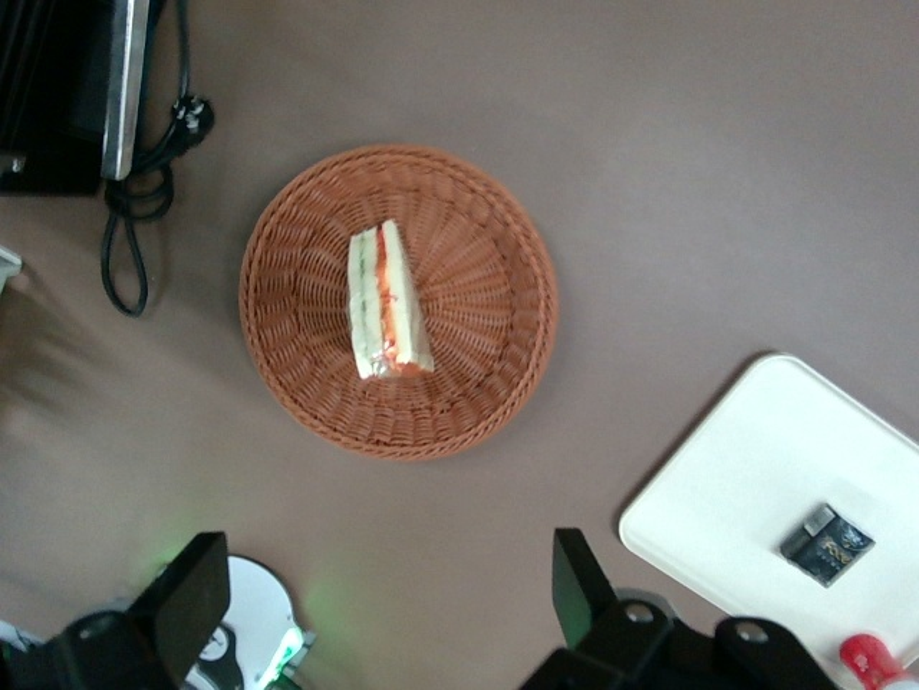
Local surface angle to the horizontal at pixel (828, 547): 4°
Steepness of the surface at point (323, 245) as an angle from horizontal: 5°
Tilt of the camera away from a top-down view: 15°
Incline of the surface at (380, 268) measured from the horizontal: 44°
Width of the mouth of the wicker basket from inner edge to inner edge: 0.275 meters
